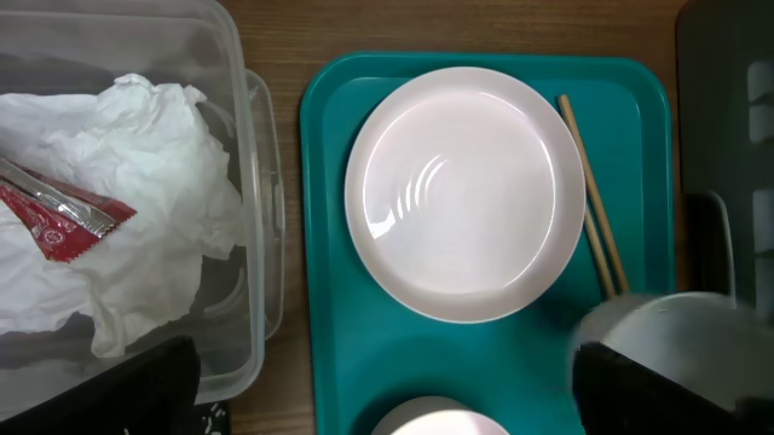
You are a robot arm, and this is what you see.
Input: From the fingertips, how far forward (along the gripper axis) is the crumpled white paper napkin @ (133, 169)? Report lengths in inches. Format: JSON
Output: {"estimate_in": 6.0}
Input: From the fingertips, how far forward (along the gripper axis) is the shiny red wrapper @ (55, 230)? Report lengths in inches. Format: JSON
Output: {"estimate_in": 4.4}
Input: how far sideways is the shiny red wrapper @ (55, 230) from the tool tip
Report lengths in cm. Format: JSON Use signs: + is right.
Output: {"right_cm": -17.7}
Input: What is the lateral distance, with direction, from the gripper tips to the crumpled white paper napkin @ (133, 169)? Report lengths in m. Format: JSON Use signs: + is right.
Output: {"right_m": -0.153}
